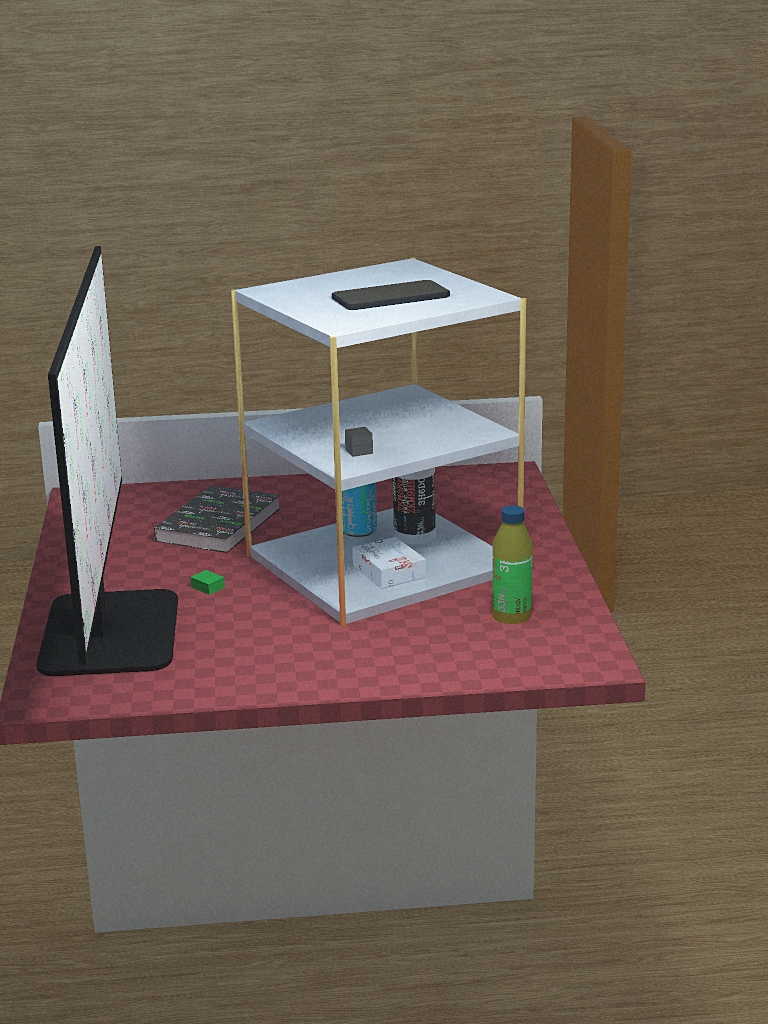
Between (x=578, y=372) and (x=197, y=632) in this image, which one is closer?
(x=197, y=632)

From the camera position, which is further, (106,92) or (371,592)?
(106,92)

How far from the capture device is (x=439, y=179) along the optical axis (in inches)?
168.33

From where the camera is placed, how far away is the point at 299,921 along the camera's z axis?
2.96 metres

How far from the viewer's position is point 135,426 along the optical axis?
101.51 inches

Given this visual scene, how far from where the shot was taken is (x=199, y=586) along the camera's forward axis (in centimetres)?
224.2

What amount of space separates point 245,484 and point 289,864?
92.2 centimetres

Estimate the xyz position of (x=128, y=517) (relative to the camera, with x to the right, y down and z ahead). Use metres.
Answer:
(-0.391, 0.008, 2.487)

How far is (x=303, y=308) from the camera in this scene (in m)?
2.10

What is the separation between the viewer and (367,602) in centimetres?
216.8

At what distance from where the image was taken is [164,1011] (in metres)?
2.75

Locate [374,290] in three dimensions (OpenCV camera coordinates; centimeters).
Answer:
(-1.3, -29.3, 214.7)

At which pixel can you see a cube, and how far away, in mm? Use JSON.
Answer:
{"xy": [358, 441], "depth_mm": 2132}

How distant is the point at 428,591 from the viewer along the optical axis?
2.20 m

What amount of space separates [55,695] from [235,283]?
7.972 ft

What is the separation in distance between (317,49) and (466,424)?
213.4 cm

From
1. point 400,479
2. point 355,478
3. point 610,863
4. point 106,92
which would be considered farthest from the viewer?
point 106,92

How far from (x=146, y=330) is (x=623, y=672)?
2.53 m
